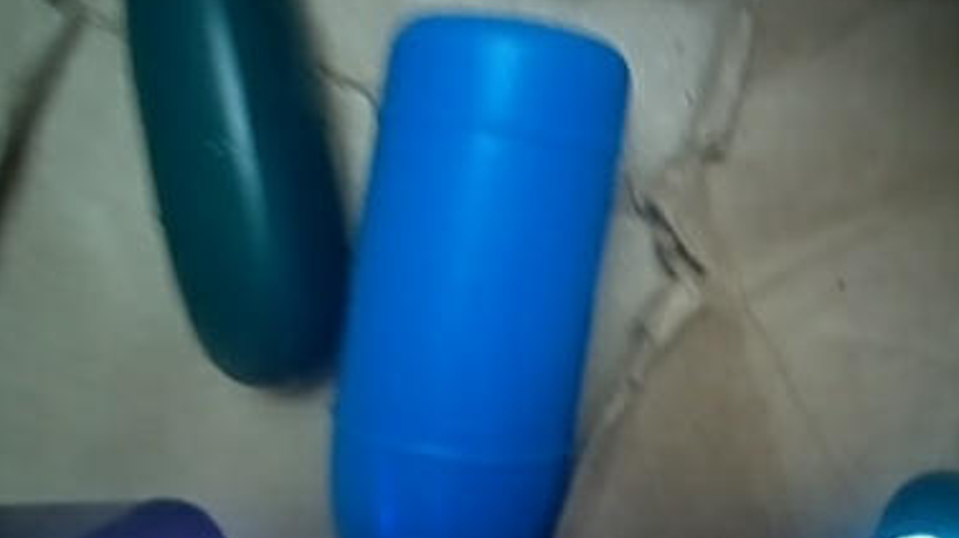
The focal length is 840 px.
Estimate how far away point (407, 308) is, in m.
0.109
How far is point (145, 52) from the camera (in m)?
0.120
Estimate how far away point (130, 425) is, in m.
0.132
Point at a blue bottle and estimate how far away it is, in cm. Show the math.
Location: (503, 110)
Edges: (338, 399), (571, 436)
Size in pixels = √((571 - 338)² + (436 - 399)²) = 236 px
True size ≈ 3.2 cm
Depth = focal length × true size / size in pixels = 840 × 3.2 / 236 = 11.4 cm
